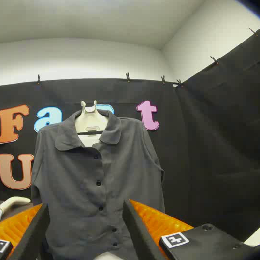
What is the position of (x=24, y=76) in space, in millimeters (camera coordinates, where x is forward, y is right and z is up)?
(1329, -1112, 718)

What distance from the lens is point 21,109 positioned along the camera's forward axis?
101.7cm

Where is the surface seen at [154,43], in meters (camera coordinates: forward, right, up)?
(2.148, 0.526, 1.581)

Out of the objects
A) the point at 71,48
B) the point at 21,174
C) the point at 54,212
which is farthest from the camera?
the point at 71,48

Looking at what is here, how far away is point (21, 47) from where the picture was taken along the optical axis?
1402 millimetres

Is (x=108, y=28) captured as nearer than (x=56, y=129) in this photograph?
No

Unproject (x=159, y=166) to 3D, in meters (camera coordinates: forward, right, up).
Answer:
(0.512, 0.105, -0.140)

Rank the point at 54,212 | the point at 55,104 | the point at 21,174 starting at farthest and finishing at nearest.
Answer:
the point at 55,104, the point at 21,174, the point at 54,212

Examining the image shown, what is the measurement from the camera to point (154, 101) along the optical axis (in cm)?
140.1

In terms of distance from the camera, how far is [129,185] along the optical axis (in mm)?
485

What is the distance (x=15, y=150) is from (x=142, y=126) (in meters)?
0.970

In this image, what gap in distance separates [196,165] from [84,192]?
1.104 m

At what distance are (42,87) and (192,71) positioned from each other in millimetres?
1709

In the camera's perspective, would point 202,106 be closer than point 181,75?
Yes

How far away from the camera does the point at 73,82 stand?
1.229 m

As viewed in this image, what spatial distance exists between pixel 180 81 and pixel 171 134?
0.696 meters

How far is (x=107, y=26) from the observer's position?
1.702 metres

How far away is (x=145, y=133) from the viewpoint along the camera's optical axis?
0.570m

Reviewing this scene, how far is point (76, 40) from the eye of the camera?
1.727m

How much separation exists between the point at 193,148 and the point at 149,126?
465mm

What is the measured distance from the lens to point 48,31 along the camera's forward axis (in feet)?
4.938

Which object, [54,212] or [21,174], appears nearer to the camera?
[54,212]

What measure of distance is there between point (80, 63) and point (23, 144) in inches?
48.99
